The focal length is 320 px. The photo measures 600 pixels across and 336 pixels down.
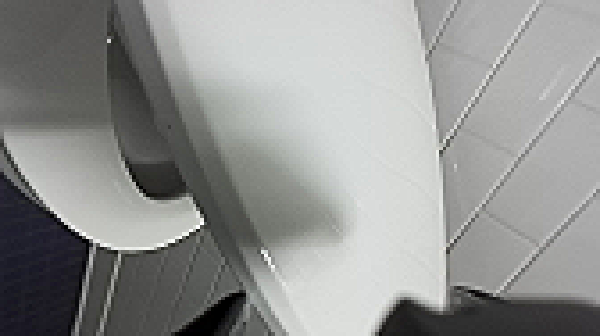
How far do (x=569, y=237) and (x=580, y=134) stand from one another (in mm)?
114

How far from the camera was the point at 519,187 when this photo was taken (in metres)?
0.368

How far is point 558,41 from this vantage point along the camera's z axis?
330mm

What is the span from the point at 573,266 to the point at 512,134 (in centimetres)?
16.1

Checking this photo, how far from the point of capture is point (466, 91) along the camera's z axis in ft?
1.246

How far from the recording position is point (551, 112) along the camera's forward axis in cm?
34.3

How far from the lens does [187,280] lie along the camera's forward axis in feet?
2.204

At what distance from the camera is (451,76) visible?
0.383 m

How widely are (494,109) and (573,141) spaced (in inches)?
3.27

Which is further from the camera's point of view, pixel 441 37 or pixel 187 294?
pixel 187 294

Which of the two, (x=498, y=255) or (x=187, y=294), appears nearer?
(x=498, y=255)

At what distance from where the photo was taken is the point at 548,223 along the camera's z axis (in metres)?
0.358

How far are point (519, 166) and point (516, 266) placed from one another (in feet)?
0.395

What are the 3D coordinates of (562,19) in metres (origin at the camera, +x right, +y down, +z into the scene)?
(0.277, -0.162, 0.327)

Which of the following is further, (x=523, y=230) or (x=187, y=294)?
(x=187, y=294)

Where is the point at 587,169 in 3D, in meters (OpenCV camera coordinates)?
(0.312, -0.007, 0.336)

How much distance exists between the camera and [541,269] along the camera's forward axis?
1.203ft

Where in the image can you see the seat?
[80, 201]
